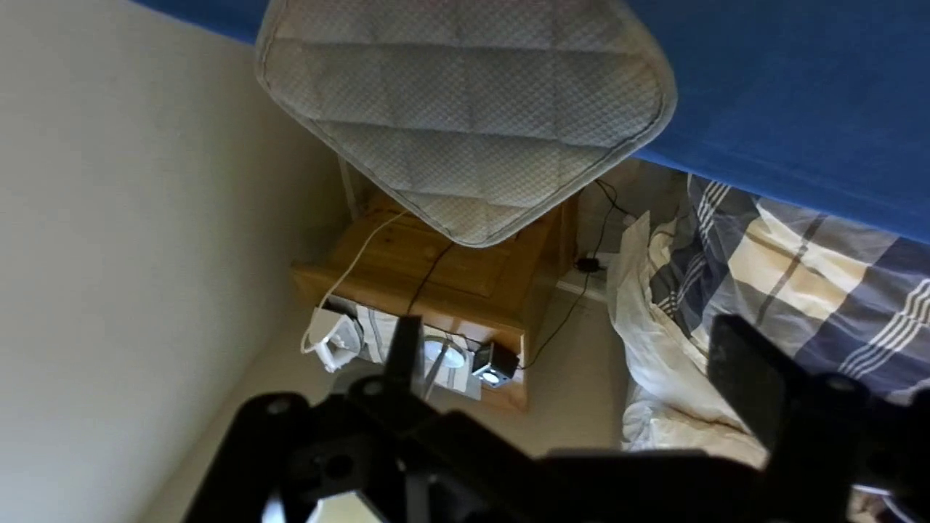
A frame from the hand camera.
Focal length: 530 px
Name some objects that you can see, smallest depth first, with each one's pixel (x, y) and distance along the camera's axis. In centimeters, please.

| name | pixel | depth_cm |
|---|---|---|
| plaid bedding | [849, 298] | 68.3 |
| small black speaker | [495, 365] | 127.3 |
| wooden nightstand | [500, 293] | 135.6 |
| white lamp | [336, 339] | 147.1 |

